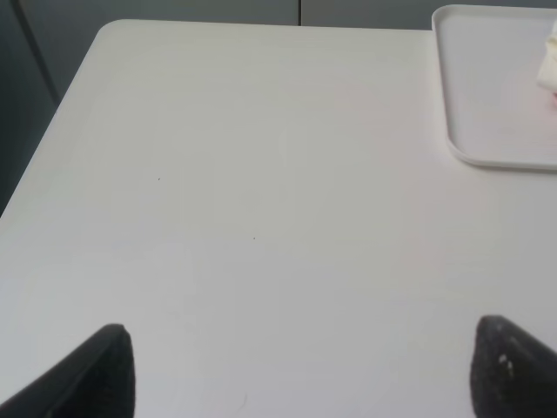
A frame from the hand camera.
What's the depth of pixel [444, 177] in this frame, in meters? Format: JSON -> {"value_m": 0.495}
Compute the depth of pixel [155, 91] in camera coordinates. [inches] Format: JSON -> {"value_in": 22.3}
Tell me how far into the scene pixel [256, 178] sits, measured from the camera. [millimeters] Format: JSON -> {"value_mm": 492}
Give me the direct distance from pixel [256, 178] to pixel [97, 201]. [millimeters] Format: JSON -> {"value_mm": 143}
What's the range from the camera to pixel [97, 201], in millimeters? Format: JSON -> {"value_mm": 472}
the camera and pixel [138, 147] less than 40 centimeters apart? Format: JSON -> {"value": false}
